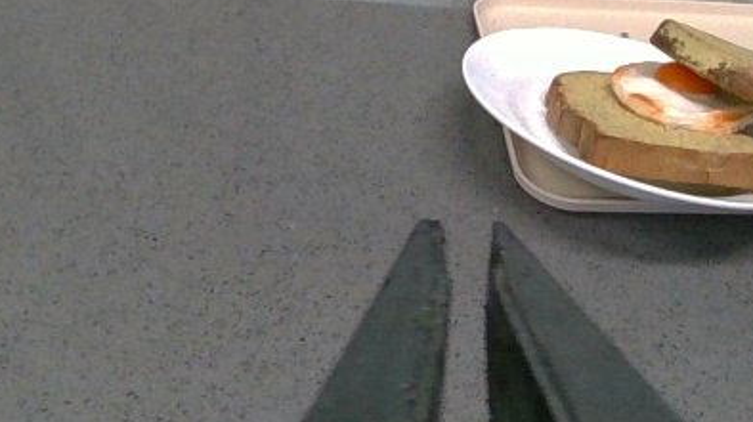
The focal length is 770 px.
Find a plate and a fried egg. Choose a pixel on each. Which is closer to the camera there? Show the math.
Plate: at (509, 67), depth: about 53.0 cm
Fried egg: at (666, 92), depth: about 46.0 cm
Comparison: 46.0 < 53.0
Closer to the camera: fried egg
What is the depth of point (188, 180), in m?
0.453
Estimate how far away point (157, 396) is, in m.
0.329
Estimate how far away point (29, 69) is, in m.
0.546
